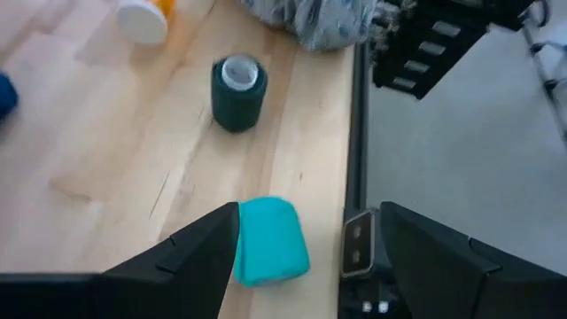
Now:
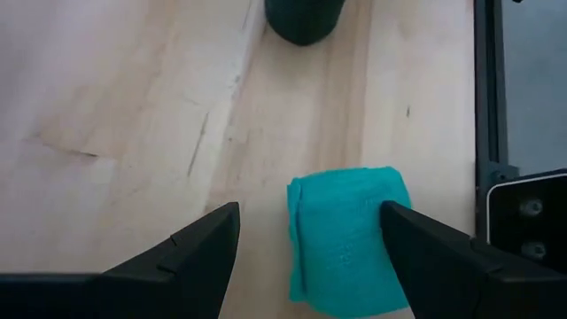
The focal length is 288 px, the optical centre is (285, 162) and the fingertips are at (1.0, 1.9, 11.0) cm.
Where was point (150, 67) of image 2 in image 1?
[132, 145]
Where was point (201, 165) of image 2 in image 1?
[160, 207]
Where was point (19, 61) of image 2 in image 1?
[47, 138]
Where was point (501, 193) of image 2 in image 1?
[349, 224]
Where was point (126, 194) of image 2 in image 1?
[108, 225]
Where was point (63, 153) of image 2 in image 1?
[68, 198]
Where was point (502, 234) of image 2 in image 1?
[348, 249]
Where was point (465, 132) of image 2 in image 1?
[338, 189]
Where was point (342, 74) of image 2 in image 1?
[259, 152]
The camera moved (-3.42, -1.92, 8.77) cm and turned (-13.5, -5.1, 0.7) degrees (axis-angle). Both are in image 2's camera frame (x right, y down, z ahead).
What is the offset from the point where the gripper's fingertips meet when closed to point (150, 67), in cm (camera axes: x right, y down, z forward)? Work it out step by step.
In image 1: (132, 145)
Lens distortion: small
With the camera's turn undone = (132, 145) rotated by (13.5, 5.1, -0.7) degrees = (157, 79)
Parallax in y = 79 - 67 = 12 px
Pixels from centre = 79 - 162 = -83 px
Depth = (focal length × move down - pixels from centre × move ahead) / parallax = (288 × (-1.92) - (-83) × 8.77) / 12 = (-552.96 - (-727.91)) / 12 = 174.95 / 12 = 14.6 cm
Right of the camera ≈ -7.0 cm
Down from the camera ≈ -4.8 cm
From the fingertips = (right, down, depth) - fingertips = (-7.0, -4.8, 14.6) - (1.0, 1.9, 11.0) = (-8.0, -6.7, 3.6) cm
Between the fingers? no
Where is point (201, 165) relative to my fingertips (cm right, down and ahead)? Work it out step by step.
In image 1: (160, 207)
Lens distortion: small
With the camera's turn undone = (160, 207) rotated by (13.5, 5.1, -0.7) degrees = (191, 140)
Parallax in y = 140 - 165 = -25 px
Pixels from centre = 140 - 162 = -22 px
Depth = (focal length × move down - pixels from centre × move ahead) / parallax = (288 × (-1.92) - (-22) × 8.77) / (-25) = (-552.96 - (-192.94)) / (-25) = -360.02 / (-25) = 14.4 cm
Right of the camera = (x - centre x) × depth / focal length = (201 - 285) × 14.4 / 288 = -4.2 cm
Down from the camera = (y - centre y) × depth / focal length = (165 - 162) × 14.4 / 288 = 0.2 cm
From the fingertips = (right, down, depth) - fingertips = (-4.2, 0.2, 14.4) - (1.0, 1.9, 11.0) = (-5.2, -1.7, 3.4) cm
Between the fingers? no
